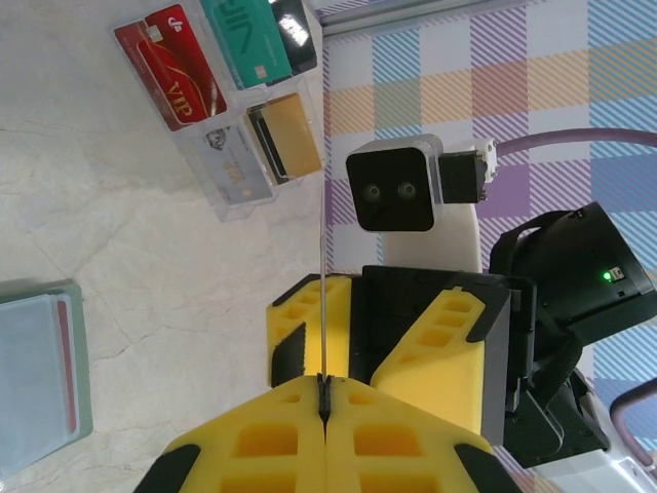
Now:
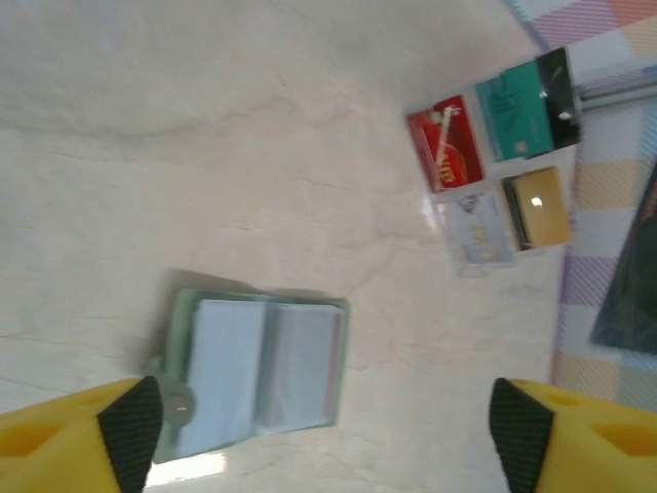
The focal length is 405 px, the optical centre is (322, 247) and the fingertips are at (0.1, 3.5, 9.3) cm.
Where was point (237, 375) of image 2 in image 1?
out of view
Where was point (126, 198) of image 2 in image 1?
out of view
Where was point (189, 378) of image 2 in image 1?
out of view
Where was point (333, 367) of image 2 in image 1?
[68, 368]
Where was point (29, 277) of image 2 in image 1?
out of view
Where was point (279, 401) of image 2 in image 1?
out of view
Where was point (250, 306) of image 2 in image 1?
out of view
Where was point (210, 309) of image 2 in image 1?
out of view
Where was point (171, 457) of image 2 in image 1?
out of view
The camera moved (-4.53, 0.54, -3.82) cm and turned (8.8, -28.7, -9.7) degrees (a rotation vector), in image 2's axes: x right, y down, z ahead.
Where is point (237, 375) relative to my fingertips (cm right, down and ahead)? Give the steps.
In image 1: out of view, so can't triangulate
Depth ≈ 27.4 cm
Right of the camera = (x - centre x) · depth / focal length = (237 - 322) · 27.4 / 405 = -5.8 cm
Down from the camera = (y - centre y) · depth / focal length = (375 - 247) · 27.4 / 405 = 8.7 cm
Offset = (right, down, depth) - fingertips = (-5.8, 8.7, 27.4) - (0.1, 3.5, 9.3) = (-5.9, 5.2, 18.1) cm
Between the fingers? no
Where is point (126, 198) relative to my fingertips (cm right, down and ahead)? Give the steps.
In image 1: out of view, so can't triangulate
Depth ≈ 23.6 cm
Right of the camera = (x - centre x) · depth / focal length = (126 - 322) · 23.6 / 405 = -11.4 cm
Down from the camera = (y - centre y) · depth / focal length = (198 - 247) · 23.6 / 405 = -2.9 cm
Offset = (right, down, depth) - fingertips = (-11.4, -2.9, 23.6) - (0.1, 3.5, 9.3) = (-11.5, -6.4, 14.3) cm
Between the fingers? no
